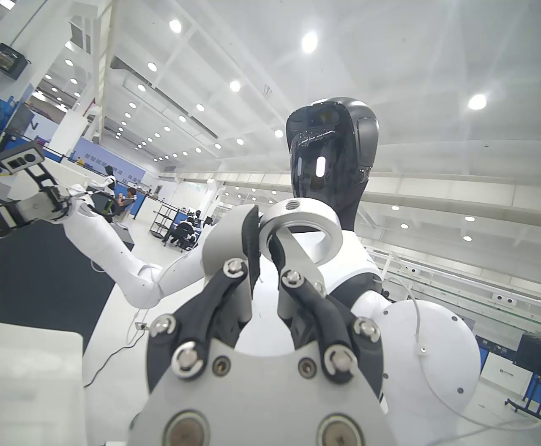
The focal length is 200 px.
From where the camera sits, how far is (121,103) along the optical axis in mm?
7454

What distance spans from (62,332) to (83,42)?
801.0 cm

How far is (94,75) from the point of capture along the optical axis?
578.8cm

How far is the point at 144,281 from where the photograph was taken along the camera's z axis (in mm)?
567

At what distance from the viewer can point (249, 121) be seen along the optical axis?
6822 mm

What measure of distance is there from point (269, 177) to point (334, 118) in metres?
8.074

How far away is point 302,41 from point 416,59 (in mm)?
2277

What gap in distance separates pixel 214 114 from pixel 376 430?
826.0cm

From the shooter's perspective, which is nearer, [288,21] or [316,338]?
[316,338]

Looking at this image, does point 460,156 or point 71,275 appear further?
point 460,156

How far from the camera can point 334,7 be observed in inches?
129.18

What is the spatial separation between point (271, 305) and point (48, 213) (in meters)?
0.455

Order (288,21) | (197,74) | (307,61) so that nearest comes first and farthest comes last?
(288,21) → (307,61) → (197,74)

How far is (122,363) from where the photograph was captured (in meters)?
1.418

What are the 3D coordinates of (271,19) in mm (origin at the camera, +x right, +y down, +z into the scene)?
(140, -4180, 3836)

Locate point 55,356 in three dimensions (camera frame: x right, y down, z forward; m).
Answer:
(-0.536, 0.334, 0.465)

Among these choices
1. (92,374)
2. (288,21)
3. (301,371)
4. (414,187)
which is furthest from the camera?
(414,187)

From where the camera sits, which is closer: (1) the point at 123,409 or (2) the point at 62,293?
(2) the point at 62,293

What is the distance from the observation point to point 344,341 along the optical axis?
6.4 centimetres

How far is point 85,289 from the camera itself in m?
1.016

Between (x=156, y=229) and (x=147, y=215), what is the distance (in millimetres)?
653

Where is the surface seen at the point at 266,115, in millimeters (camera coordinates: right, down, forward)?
(62, -3483, 6291)

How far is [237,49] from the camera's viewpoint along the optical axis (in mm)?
4654
